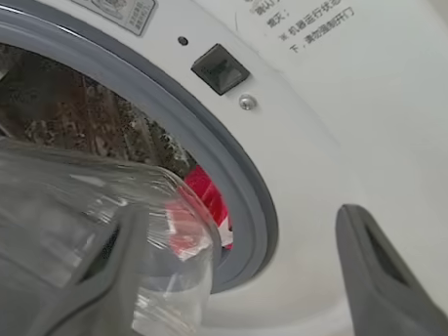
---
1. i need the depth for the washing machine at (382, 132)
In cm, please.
20.2
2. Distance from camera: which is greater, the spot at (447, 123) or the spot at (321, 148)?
spot at (321, 148)
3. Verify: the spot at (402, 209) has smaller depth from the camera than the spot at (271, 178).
Yes
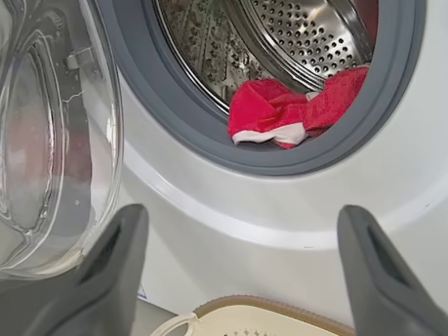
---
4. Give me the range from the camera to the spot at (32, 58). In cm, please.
32.6
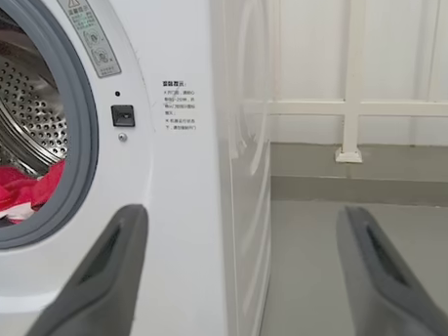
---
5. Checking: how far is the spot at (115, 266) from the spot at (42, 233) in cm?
49.7
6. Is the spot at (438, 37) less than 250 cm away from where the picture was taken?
Yes
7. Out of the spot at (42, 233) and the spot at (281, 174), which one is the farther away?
spot at (281, 174)
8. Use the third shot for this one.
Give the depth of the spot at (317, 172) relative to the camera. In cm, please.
124.1
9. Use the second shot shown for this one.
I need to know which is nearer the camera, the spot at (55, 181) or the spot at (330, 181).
spot at (55, 181)
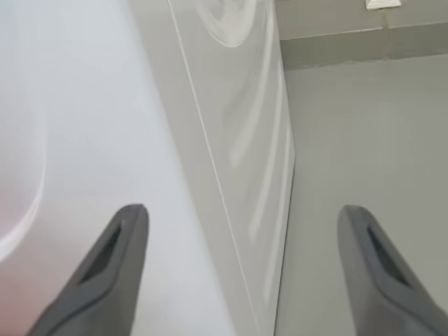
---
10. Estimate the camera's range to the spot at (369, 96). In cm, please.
87.7
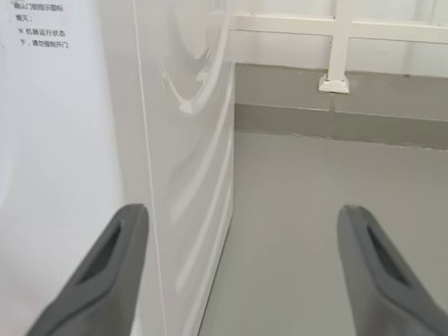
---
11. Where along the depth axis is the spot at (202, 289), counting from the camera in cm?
62.8
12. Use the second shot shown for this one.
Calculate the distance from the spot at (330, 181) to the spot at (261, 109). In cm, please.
11.6
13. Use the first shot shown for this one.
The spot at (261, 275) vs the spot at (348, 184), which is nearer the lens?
spot at (348, 184)
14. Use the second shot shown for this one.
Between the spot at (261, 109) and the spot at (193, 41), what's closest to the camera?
spot at (261, 109)
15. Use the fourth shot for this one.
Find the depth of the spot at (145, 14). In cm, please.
23.3
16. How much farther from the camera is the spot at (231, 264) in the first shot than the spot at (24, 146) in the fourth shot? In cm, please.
7.0
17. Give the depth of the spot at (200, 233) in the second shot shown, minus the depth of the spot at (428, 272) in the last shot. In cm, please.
-16.4
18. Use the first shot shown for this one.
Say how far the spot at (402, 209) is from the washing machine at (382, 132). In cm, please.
5.7
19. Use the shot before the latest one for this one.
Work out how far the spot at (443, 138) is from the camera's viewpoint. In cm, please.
75.1
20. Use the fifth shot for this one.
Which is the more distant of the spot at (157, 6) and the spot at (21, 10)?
spot at (157, 6)
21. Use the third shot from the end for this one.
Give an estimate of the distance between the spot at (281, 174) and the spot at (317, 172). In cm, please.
10.0
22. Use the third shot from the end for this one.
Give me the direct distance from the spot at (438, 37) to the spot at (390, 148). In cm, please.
35.0
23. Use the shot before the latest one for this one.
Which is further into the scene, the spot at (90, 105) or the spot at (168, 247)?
spot at (168, 247)
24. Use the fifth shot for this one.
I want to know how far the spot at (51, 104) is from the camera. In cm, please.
28.1
